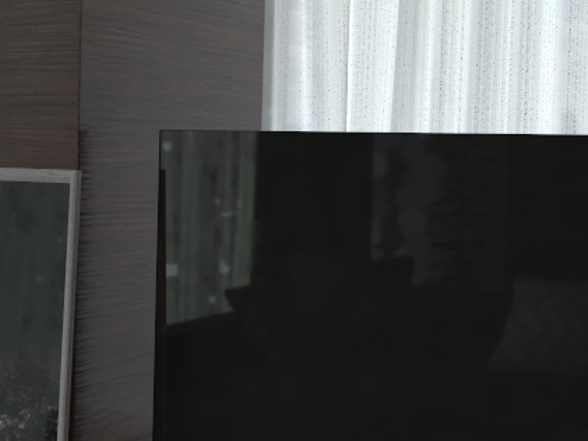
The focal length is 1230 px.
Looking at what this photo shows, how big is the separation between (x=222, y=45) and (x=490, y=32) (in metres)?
0.98

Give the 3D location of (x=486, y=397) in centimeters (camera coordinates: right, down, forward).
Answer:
(33, 31, 223)

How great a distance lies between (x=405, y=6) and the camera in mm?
3631

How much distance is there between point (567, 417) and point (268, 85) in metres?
1.98

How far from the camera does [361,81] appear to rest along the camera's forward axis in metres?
3.75

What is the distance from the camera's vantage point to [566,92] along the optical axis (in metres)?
3.47

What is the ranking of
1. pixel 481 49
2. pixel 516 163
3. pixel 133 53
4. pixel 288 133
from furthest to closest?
pixel 481 49, pixel 133 53, pixel 288 133, pixel 516 163

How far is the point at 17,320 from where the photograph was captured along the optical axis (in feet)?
8.06

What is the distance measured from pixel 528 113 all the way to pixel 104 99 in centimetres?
149

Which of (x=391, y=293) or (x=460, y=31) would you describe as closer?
(x=391, y=293)

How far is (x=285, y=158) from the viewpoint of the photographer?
2.38 meters

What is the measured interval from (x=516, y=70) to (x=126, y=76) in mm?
1416

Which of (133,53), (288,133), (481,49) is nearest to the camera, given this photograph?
(288,133)

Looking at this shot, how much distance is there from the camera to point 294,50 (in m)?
3.86

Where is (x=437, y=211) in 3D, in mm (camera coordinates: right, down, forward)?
(253, -17, 2254)

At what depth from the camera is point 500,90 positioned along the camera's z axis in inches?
142

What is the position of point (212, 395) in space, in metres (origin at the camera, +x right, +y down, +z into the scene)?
(-0.16, 0.35, 2.46)

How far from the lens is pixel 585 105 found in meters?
3.48

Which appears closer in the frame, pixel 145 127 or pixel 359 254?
pixel 359 254

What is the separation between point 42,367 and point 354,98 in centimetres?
164

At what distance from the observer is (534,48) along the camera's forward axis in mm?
3548

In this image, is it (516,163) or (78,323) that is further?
(78,323)

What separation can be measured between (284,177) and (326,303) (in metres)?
0.25
